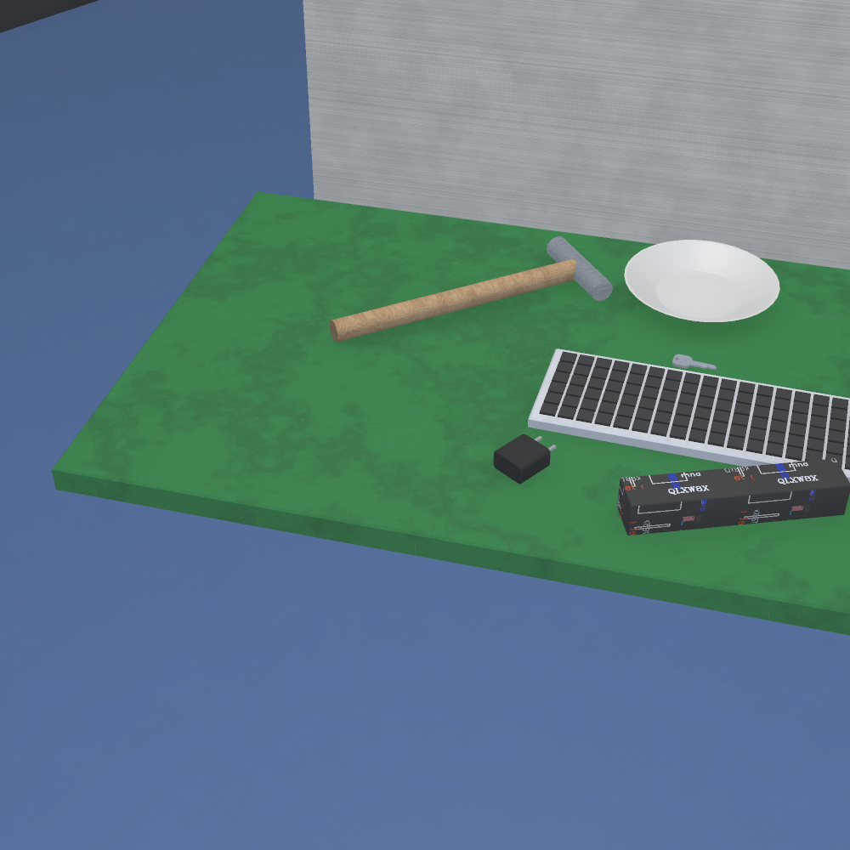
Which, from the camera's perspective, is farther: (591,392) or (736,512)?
(591,392)

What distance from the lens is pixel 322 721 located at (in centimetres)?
203.6

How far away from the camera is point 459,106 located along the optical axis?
6.349 feet

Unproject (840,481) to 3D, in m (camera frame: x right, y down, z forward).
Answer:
(0.388, 0.053, 1.295)

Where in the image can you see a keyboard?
(690,412)

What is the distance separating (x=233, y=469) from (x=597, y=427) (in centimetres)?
36.7

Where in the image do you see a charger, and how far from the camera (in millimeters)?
[522, 458], 1345 millimeters

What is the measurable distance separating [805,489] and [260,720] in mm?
1029

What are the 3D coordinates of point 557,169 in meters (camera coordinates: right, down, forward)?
(0.187, -0.361, 1.955)

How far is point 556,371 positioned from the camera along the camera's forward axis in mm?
1467

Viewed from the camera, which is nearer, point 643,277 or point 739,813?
point 643,277

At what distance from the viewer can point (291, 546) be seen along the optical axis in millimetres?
2328

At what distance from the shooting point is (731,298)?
1602 millimetres

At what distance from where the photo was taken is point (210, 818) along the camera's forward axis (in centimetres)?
190.3

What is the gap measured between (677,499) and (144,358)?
608mm

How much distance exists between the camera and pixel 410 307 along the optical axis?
1.55 metres

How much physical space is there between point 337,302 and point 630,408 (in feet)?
1.26

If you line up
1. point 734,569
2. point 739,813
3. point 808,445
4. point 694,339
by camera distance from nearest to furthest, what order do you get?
point 734,569
point 808,445
point 694,339
point 739,813

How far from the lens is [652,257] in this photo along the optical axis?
164.6 centimetres
